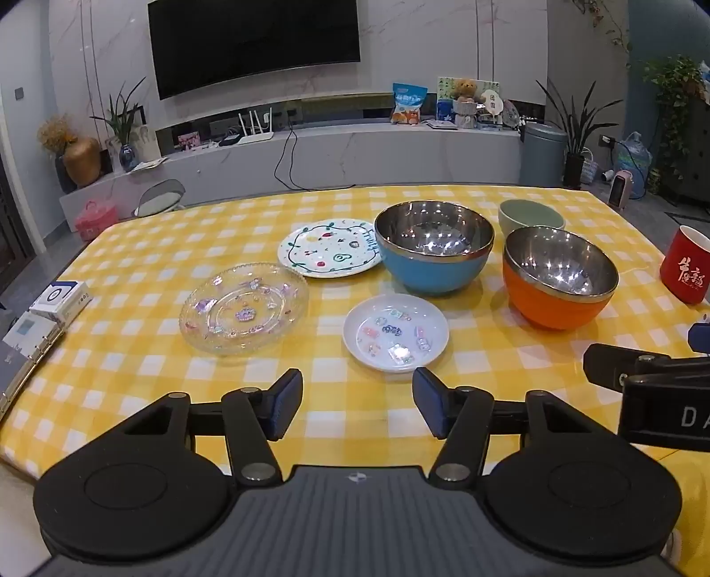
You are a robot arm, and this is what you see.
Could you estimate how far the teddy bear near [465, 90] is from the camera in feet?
~4.8 ft.
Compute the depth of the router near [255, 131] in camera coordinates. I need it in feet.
~5.3 ft.
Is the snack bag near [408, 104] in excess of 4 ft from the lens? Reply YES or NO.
YES.
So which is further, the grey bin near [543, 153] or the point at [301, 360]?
The grey bin near [543, 153].
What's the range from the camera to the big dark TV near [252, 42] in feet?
~4.2 ft.
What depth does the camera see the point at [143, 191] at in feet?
~5.2 ft.
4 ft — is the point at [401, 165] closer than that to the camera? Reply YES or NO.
NO.
